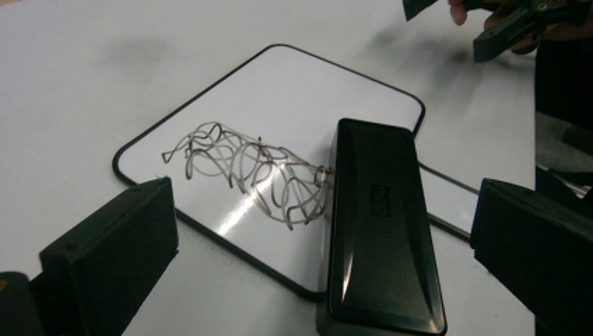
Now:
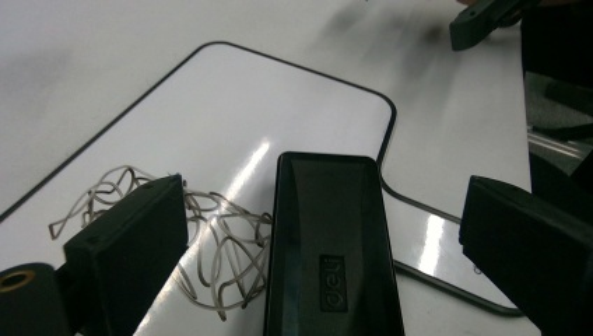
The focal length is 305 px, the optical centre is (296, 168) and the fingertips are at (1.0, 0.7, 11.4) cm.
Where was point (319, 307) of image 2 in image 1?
[371, 212]
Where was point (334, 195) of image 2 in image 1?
[381, 148]
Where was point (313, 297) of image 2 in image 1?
[366, 206]
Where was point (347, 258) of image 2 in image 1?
[390, 187]
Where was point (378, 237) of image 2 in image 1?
[412, 178]
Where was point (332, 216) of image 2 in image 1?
[379, 161]
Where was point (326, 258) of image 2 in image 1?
[375, 186]
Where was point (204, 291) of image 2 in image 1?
[277, 210]
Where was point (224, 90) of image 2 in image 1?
[288, 79]
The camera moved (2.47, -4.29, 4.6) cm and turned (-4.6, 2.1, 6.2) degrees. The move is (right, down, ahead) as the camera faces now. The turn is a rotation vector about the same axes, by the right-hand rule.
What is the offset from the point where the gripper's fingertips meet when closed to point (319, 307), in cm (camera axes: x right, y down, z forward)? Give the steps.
In image 1: (371, 212)
Lens distortion: small
Corrected for the turn = (371, 212) rotated by (4.6, -2.1, -6.2) degrees = (362, 179)
Parallax in y = 179 − 307 = -128 px
Pixels from centre = 179 − 168 = 11 px
Depth = (focal length × move down − pixels from centre × move ahead) / parallax = (305 × (-4.29) − 11 × 4.6) / (-128) = (-1308.45 − 50.6) / (-128) = -1359.05 / (-128) = 10.6 cm
Right of the camera = (x − centre x) × depth / focal length = (319 − 296) × 10.6 / 305 = 0.8 cm
Down from the camera = (y − centre y) × depth / focal length = (307 − 168) × 10.6 / 305 = 4.8 cm
From the fingertips = (right, down, depth) − fingertips = (0.8, 4.8, 10.6) − (1.0, 0.7, 11.4) = (-0.2, 4.1, -0.8) cm
Is that point where the fingertips would close? no
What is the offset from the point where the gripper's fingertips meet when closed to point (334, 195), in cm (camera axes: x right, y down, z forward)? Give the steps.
In image 1: (381, 148)
Lens distortion: small
Corrected for the turn = (381, 148) rotated by (4.6, -2.1, -6.2) degrees = (366, 115)
Parallax in y = 115 − 195 = -80 px
Pixels from centre = 115 − 168 = -53 px
Depth = (focal length × move down − pixels from centre × move ahead) / parallax = (305 × (-4.29) − (-53) × 4.6) / (-80) = (-1308.45 − (-243.8)) / (-80) = -1064.65 / (-80) = 13.3 cm
Right of the camera = (x − centre x) × depth / focal length = (334 − 296) × 13.3 / 305 = 1.7 cm
Down from the camera = (y − centre y) × depth / focal length = (195 − 168) × 13.3 / 305 = 1.2 cm
From the fingertips = (right, down, depth) − fingertips = (1.7, 1.2, 13.3) − (1.0, 0.7, 11.4) = (0.7, 0.5, 1.9) cm
Is that point where the fingertips would close? no
